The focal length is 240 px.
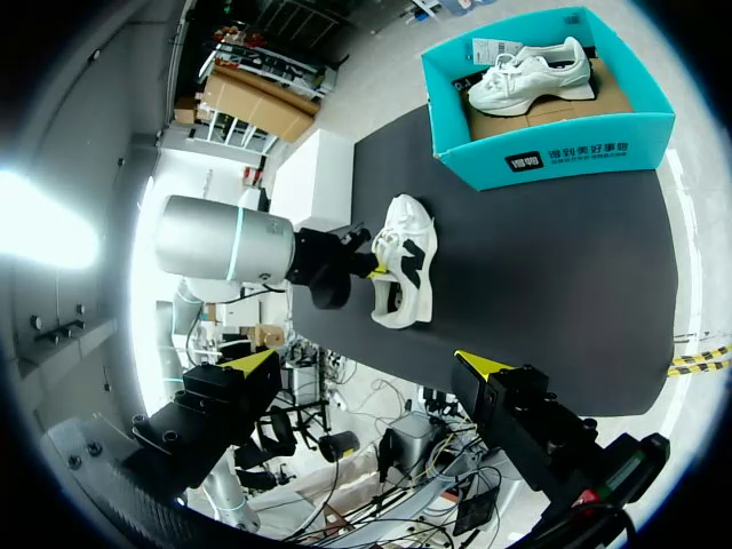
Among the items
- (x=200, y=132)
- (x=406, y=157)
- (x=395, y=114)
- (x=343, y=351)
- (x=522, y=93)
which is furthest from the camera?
(x=200, y=132)

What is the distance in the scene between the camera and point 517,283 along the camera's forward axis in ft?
1.187

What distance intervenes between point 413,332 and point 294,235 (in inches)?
13.46

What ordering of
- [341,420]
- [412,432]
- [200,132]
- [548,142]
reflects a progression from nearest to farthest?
[548,142], [412,432], [341,420], [200,132]

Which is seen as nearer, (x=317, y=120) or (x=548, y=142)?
(x=548, y=142)

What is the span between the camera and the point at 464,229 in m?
0.448

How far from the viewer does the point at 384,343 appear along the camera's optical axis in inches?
23.12

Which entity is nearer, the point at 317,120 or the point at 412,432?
the point at 412,432

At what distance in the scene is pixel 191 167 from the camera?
3.629m

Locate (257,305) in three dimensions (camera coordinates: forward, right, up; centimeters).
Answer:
(372.2, -184.1, -60.3)

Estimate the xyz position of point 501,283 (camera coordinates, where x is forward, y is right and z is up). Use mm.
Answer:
(385, 238, -24)

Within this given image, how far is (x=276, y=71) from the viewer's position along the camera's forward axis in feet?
7.589

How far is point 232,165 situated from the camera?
13.894 ft

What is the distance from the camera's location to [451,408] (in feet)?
3.372

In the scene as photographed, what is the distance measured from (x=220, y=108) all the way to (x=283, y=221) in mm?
3856

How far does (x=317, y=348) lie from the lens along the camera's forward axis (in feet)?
6.853

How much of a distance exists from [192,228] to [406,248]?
14.66 inches

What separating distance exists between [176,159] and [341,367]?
4.992 metres

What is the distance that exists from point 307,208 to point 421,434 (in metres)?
1.131

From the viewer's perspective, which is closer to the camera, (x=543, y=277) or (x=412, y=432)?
(x=543, y=277)

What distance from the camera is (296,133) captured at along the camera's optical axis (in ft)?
10.564

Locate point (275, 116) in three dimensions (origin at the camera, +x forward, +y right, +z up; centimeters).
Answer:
(281.3, -135.2, 223.2)

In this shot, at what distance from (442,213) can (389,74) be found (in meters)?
2.249
